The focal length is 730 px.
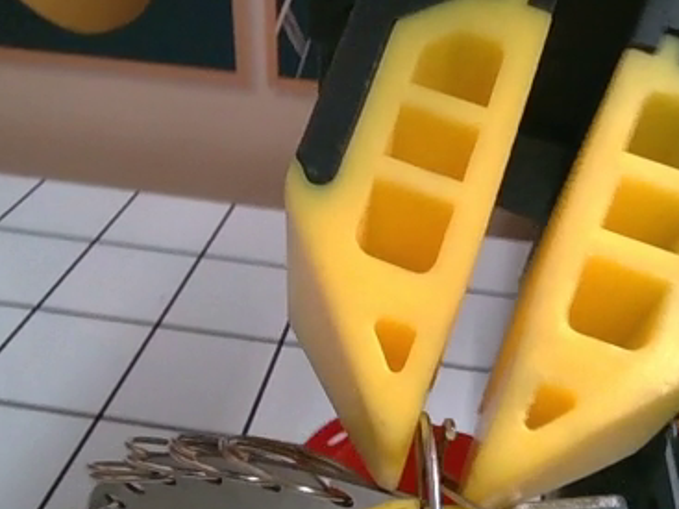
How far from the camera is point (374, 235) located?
100 mm

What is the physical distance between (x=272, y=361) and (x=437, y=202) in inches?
18.67

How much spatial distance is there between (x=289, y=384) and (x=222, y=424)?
58 mm

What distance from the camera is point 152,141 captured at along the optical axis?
0.803m

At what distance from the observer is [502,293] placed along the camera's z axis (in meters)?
0.631

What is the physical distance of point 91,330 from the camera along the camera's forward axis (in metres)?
0.582

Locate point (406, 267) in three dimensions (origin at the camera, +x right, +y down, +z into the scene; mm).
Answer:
(9, 2, 102)

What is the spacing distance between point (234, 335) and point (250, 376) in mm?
49

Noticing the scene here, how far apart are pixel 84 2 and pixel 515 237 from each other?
1.569ft

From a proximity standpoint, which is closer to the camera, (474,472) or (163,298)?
(474,472)

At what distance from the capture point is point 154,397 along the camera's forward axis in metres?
0.524

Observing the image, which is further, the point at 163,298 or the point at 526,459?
the point at 163,298

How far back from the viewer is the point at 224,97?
76.1cm

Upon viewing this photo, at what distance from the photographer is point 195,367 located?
549 millimetres

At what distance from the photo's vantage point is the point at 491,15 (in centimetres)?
10.1

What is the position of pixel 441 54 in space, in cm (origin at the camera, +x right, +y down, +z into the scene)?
(1.4, -2.8, 10.2)

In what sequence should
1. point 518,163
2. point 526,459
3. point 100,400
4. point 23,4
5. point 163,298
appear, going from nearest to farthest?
point 526,459 → point 518,163 → point 100,400 → point 163,298 → point 23,4

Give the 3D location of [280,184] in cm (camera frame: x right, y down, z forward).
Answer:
(-6.2, -7.5, 79.8)

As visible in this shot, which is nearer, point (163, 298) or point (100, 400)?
point (100, 400)

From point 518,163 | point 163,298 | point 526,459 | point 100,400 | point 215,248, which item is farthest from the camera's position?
point 215,248

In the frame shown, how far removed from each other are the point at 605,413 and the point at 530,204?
0.236 feet

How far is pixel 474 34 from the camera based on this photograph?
10.0 centimetres

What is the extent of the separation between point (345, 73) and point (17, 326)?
1.809 ft
